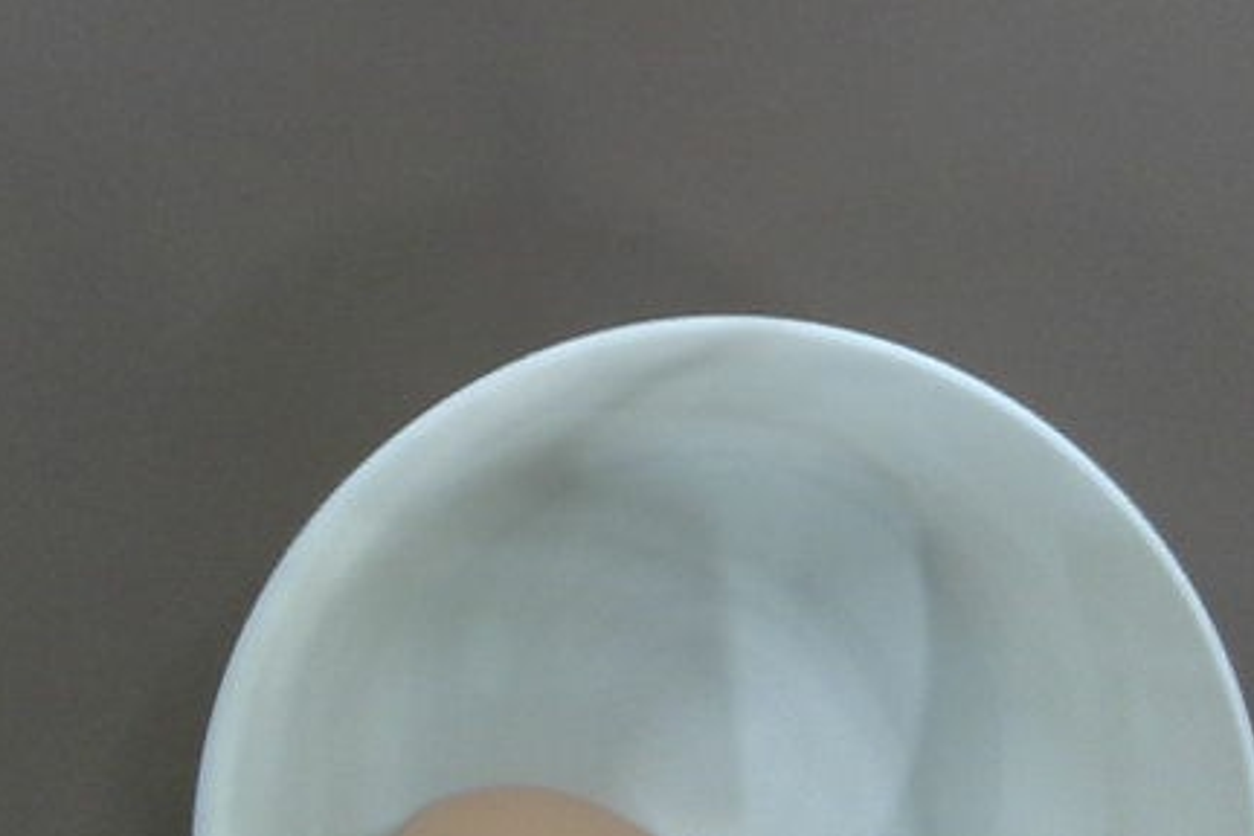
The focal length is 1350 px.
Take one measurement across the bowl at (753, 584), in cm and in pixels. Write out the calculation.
Real span ~ 10.7 cm
Opposite edges: (245, 632), (1211, 632)
Span in pixels = 1211 - 245 = 966 px
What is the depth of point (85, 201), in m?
0.20
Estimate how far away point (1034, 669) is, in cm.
17.4
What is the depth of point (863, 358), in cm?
15.5
